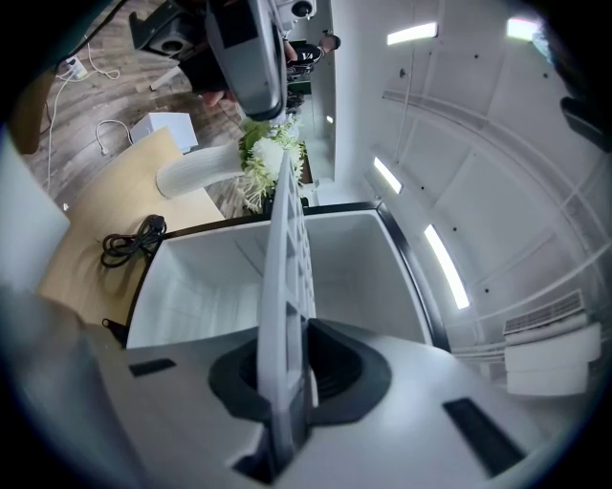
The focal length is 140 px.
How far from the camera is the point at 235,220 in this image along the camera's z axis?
0.228 m

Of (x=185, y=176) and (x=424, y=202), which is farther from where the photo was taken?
(x=424, y=202)

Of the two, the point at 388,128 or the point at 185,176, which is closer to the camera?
the point at 185,176

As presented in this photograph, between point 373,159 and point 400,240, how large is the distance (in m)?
4.548

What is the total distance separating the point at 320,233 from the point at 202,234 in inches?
8.15

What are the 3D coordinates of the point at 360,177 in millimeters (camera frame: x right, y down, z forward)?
(1758, -2321, 4425)

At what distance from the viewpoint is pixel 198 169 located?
0.791 feet

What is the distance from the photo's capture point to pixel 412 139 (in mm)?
2166

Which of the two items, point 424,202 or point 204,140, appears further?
point 424,202

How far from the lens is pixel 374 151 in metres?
3.461

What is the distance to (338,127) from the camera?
3.140m

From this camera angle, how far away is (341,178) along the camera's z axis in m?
4.467

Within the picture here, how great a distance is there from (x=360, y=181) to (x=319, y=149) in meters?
1.836

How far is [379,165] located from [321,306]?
3.432 meters

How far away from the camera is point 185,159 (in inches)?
9.06

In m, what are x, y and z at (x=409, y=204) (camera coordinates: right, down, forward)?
(2.099, -0.851, 2.552)

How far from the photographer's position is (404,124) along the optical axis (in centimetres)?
220.9

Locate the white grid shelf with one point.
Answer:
(285, 277)
